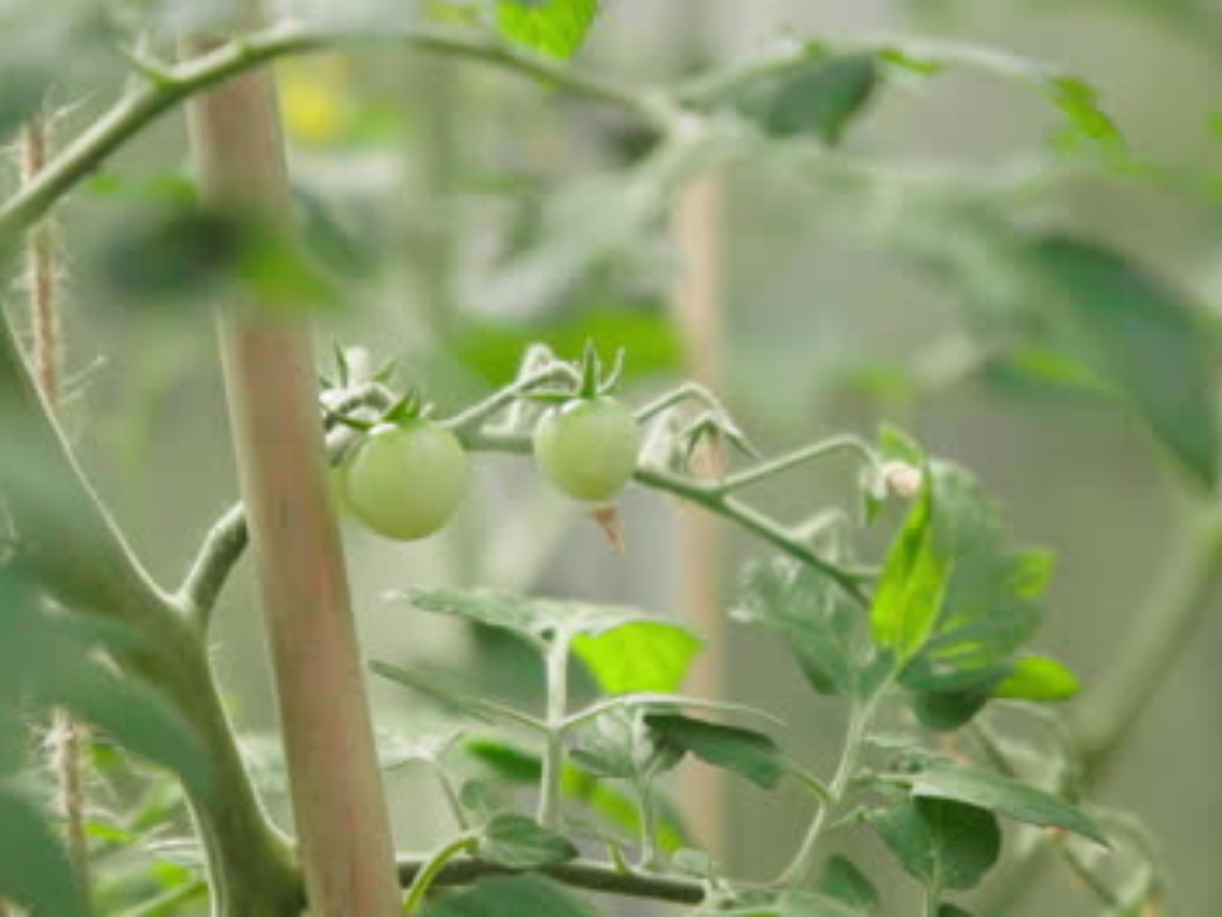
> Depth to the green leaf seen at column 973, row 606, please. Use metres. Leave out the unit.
0.547
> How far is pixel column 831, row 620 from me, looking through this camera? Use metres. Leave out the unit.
0.557
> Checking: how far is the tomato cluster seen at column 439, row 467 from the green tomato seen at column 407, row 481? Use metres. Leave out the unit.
0.006
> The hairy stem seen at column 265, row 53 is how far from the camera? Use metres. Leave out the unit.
0.422
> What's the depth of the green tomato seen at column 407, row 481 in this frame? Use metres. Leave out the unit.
0.481
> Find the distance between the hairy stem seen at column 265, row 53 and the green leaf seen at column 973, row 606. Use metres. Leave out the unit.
0.199
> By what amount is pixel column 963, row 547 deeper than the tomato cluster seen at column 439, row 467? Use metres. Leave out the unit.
0.075
